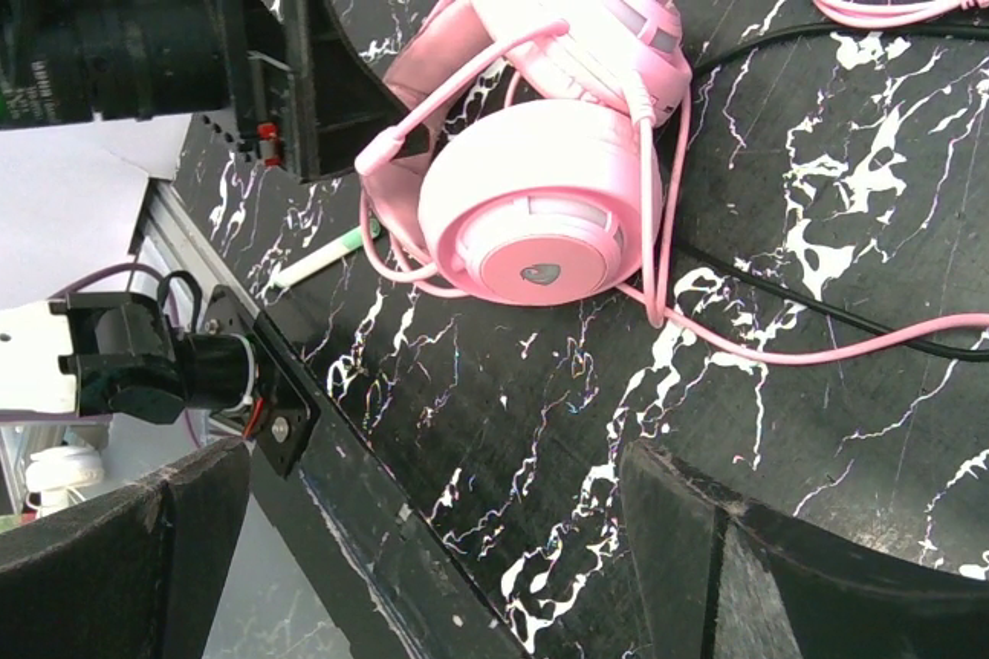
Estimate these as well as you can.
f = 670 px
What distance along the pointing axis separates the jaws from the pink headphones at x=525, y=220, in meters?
0.126 m.

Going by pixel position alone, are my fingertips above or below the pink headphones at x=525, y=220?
Below.

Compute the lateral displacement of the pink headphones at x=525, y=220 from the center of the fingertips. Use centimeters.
Right 3.2 cm.

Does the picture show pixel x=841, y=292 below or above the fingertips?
Above.

